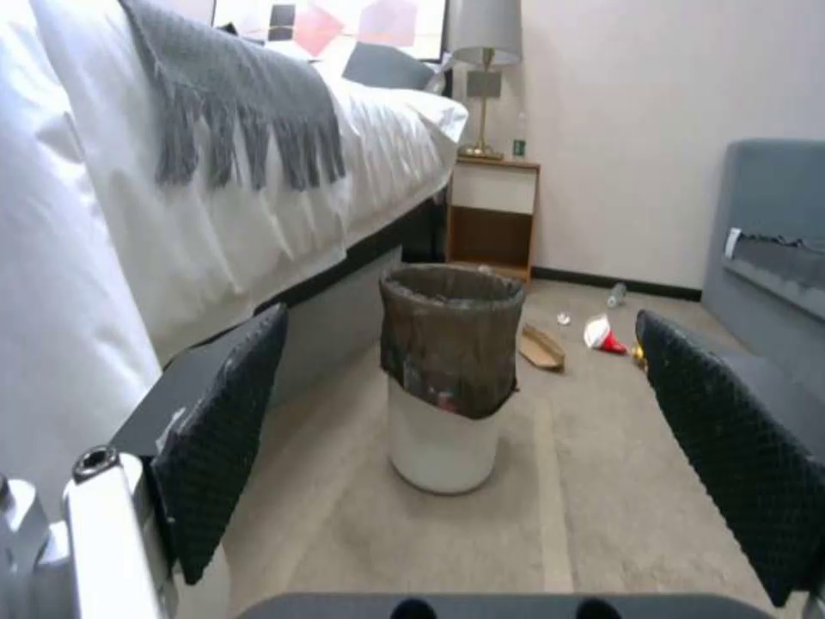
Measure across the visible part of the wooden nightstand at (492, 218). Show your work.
Actual size ≈ 38.3 cm
Endpoints: (447, 214), (533, 222)
Size in pixels = √((533 − 447)² + (222 − 214)²) = 86 px
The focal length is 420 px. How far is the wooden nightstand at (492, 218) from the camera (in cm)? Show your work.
Depth = focal length × actual size ÷ size in pixels = 420 × 38.3 ÷ 86 = 187.0 cm
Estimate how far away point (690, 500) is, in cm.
73.0
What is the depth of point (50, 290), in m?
0.292
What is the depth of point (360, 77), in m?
1.752
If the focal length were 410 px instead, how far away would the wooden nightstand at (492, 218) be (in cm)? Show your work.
Depth = focal length × actual size ÷ size in pixels = 410 × 38.3 ÷ 86 = 182.6 cm
